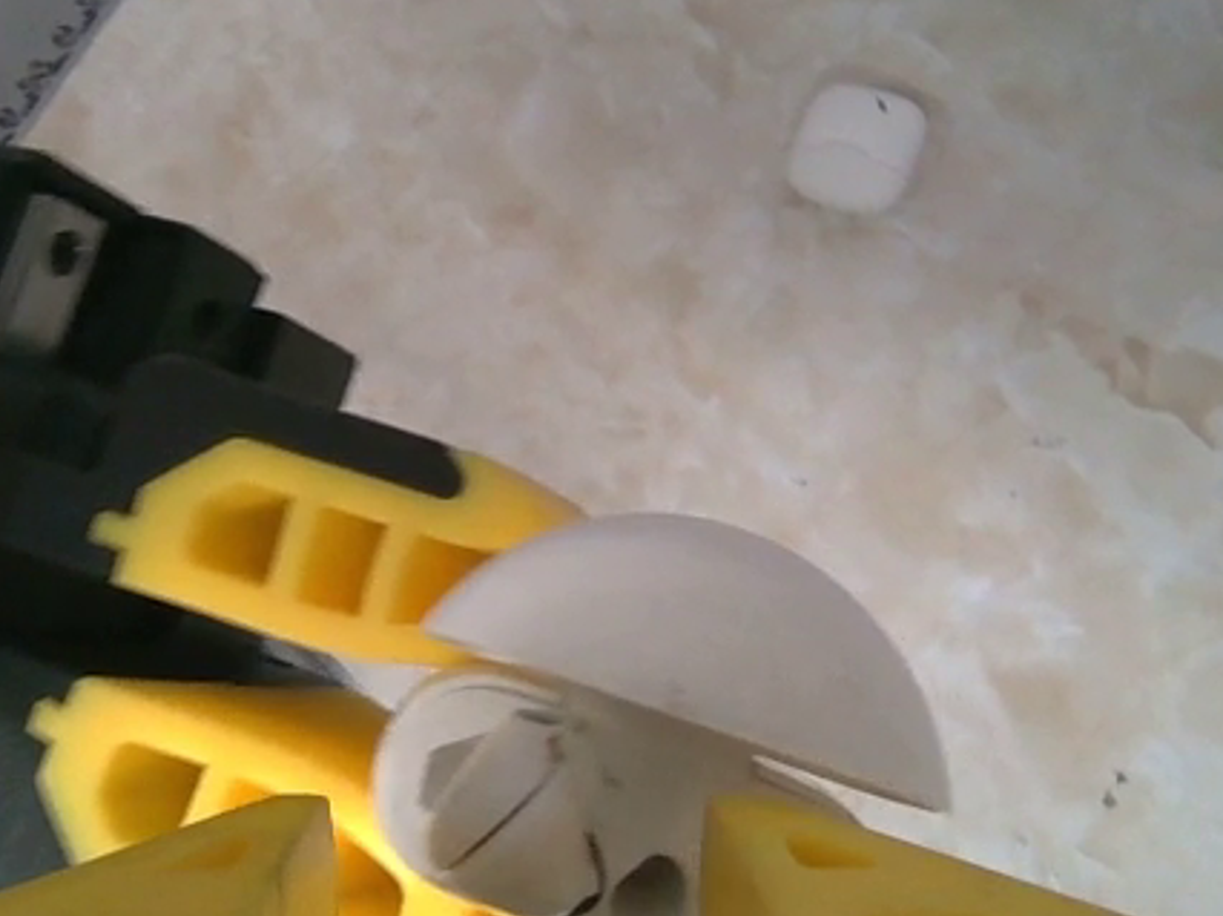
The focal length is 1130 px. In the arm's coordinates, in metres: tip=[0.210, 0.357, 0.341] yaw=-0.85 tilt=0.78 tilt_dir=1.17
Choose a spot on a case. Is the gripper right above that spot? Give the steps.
Case: at (604, 837)
Where the gripper would land: (555, 837)
Error right in the picture: about 0.004 m
Error up in the picture: about 0.000 m
Picture right, in the arm's axes = (cos(yaw), sin(yaw)) = (cos(-0.85), sin(-0.85)) = (0.660, -0.751)
Picture up, in the arm's axes = (-sin(yaw), cos(yaw)) = (0.751, 0.660)
Move = error right * picture right + error up * picture up = 0.004 * (0.660, -0.751) + 0.000 * (0.751, 0.660) = (0.003, -0.003) m
New position = tip + move = (0.210, 0.357) + (0.003, -0.003) = (0.213, 0.354) m
Length of the move = sqrt(0.003^2 + (-0.003)^2) = 0.004 m
Lined up (within 0.02 m)? 0.004 < 0.02, so yes
